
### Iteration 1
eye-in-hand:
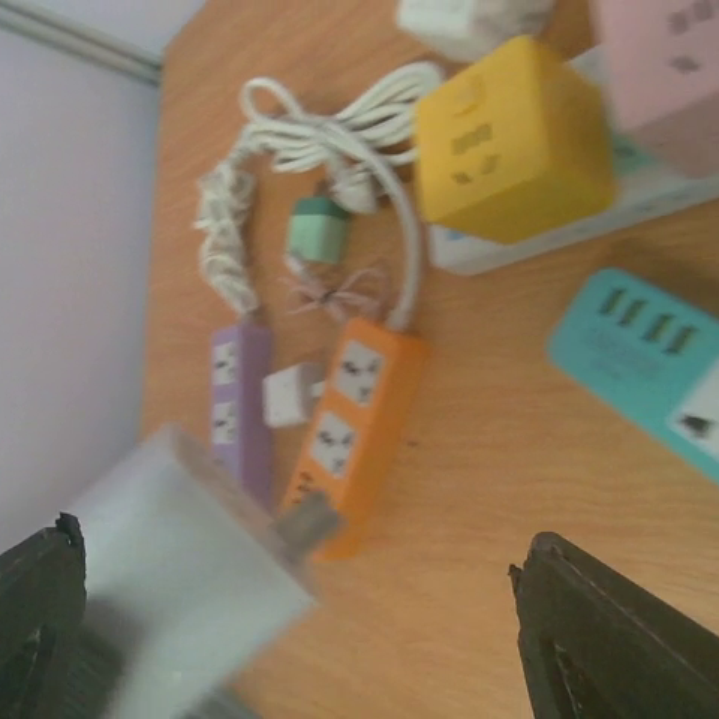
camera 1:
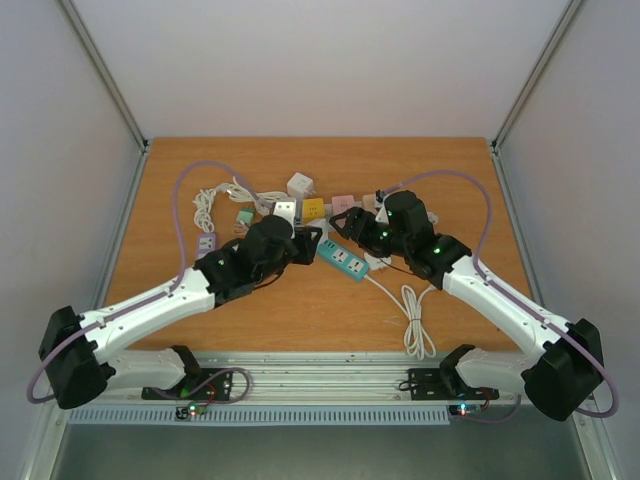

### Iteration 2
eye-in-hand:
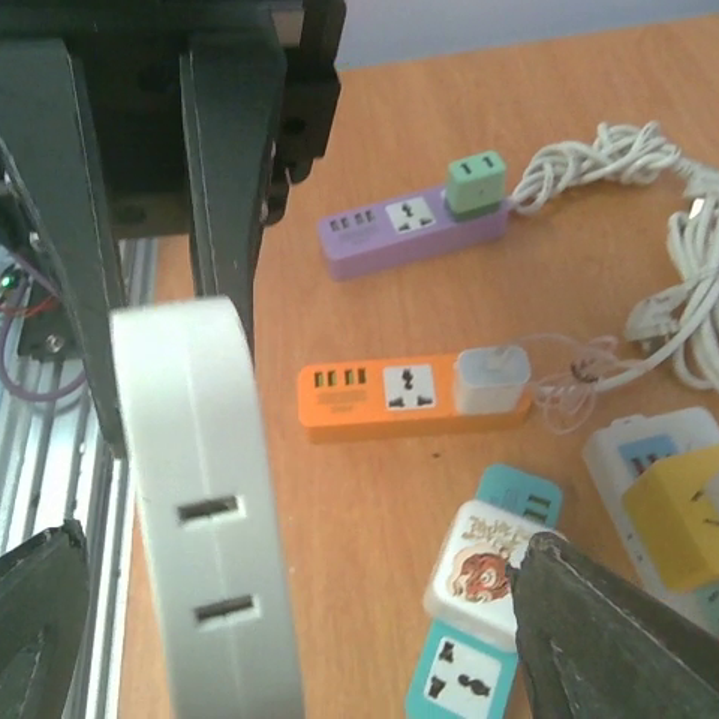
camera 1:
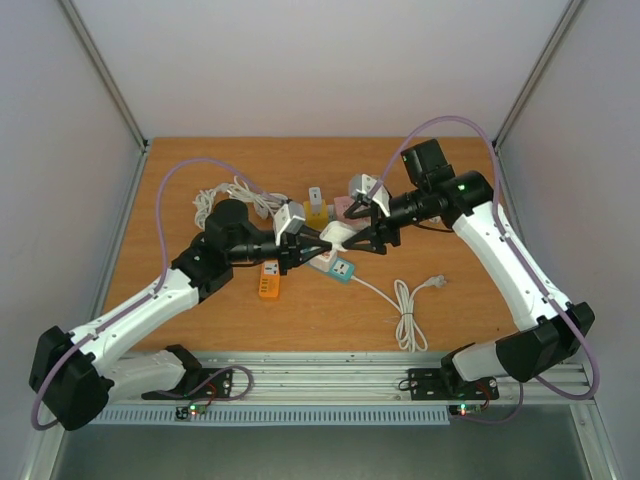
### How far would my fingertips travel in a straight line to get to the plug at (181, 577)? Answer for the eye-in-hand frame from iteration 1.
~3.5 centimetres.

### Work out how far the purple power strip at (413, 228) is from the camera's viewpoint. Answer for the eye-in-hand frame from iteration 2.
~48.8 centimetres.

